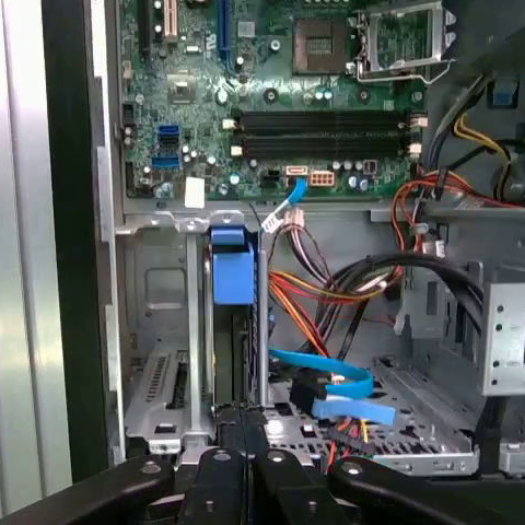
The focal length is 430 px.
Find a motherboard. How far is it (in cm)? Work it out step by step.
Position in the image: (243, 97)
Edges: (123, 101), (424, 101)
Span in the image = 424 − 123 = 301 px
Physical span ≈ 24.4 cm
Depth = focal length × physical span ÷ span in the image = 430 × 24.4 ÷ 301 = 34.9 cm
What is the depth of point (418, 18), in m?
0.337
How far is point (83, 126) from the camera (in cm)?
19.7
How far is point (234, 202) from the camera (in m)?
0.363
